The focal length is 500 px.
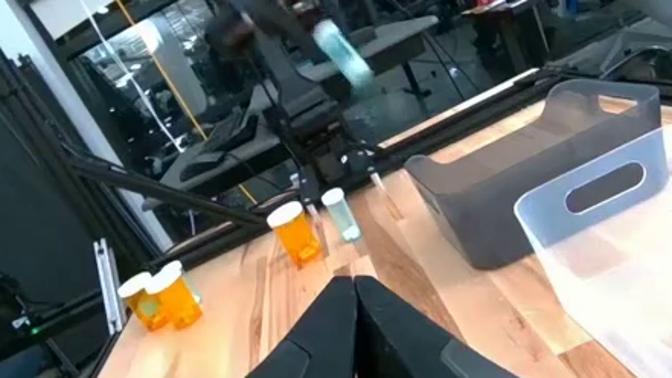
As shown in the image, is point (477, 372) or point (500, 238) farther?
point (500, 238)

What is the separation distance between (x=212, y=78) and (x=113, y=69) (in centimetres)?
70.0

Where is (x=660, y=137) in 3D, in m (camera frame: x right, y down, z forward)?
(0.254, -0.040, 0.399)

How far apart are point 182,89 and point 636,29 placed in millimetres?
2968

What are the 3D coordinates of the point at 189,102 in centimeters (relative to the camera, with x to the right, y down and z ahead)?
(-106.8, -62.6, 357.6)

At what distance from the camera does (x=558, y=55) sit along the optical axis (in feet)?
11.478

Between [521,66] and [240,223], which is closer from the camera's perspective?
[240,223]

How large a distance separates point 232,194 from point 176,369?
2.090 feet

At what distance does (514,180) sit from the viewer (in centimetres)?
38.6

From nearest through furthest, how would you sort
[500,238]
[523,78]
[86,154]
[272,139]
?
[500,238] < [86,154] < [523,78] < [272,139]

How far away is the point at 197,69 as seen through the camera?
11.548 feet

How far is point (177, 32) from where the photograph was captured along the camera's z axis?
3431mm

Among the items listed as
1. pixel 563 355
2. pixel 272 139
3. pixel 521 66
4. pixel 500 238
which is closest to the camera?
pixel 563 355

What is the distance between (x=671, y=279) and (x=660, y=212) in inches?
3.38

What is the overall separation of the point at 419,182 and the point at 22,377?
1.653 meters

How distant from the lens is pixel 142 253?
0.764m

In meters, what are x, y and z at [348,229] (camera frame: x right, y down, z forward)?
(0.014, 0.050, 0.612)

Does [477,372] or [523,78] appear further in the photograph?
[523,78]

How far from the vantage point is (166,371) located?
503 mm

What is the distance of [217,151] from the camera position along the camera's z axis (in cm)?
117.7

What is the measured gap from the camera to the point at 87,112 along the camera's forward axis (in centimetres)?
337.6

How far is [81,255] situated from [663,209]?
2.991 meters

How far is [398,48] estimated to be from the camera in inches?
42.88
